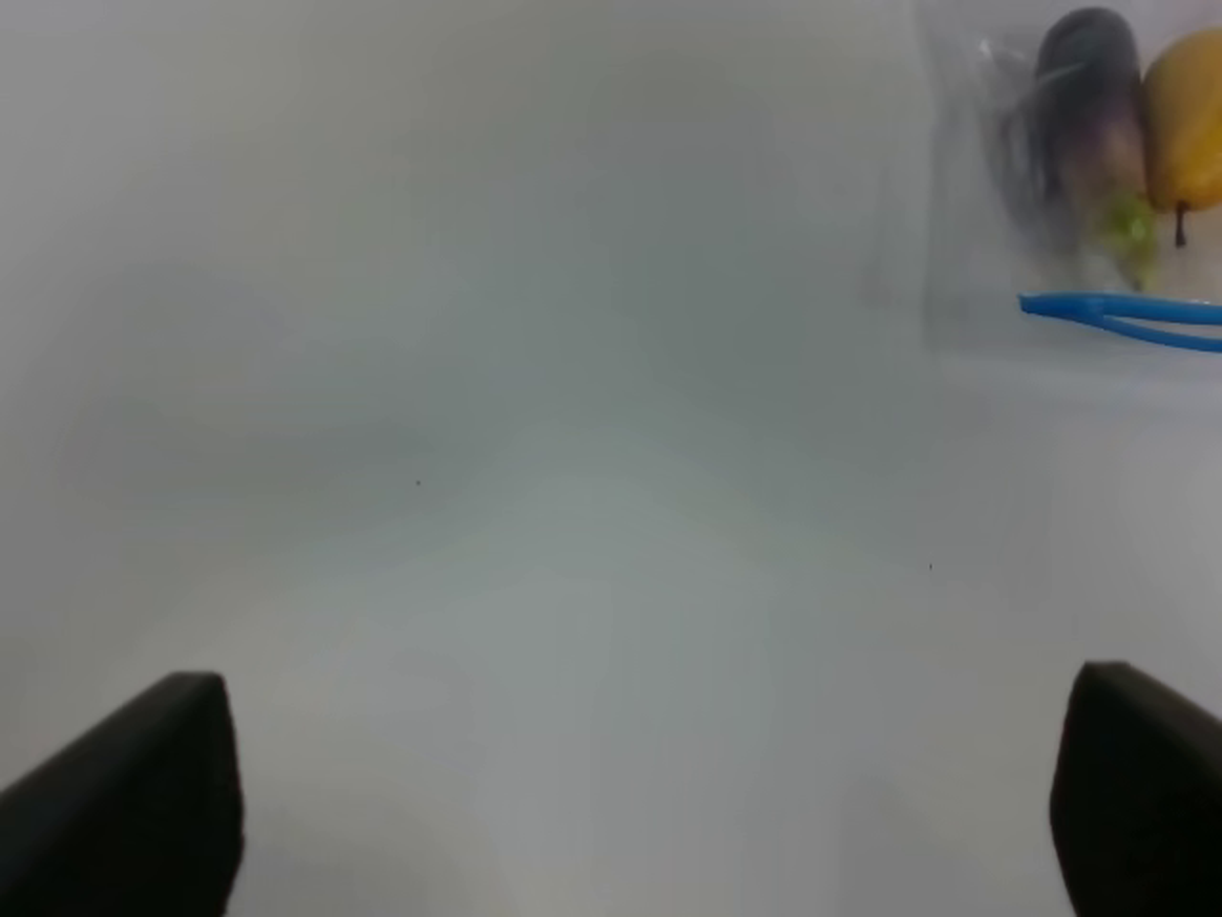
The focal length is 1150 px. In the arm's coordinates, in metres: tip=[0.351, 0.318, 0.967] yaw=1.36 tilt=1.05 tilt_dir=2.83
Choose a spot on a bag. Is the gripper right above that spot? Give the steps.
Bag: at (965, 213)
Spot straight below the gripper: below the image
Error right in the image ≈ 0.184 m
Error up in the image ≈ 0.339 m
Image right, in the arm's axes = (cos(yaw), sin(yaw)) = (cos(1.36), sin(1.36)) = (0.209, 0.978)
Image up, in the arm's axes = (-sin(yaw), cos(yaw)) = (-0.978, 0.209)
Move = error right × image right + error up × image up = 0.184 × (0.209, 0.978) + 0.339 × (-0.978, 0.209) = (-0.293, 0.251) m
Target = tip + move = (0.351, 0.318) + (-0.293, 0.251) = (0.058, 0.569) m
Distance to move = √((-0.293)² + 0.251²) = 0.386 m
Lined up (within 0.02 m)? 0.386 ≥ 0.02, so no
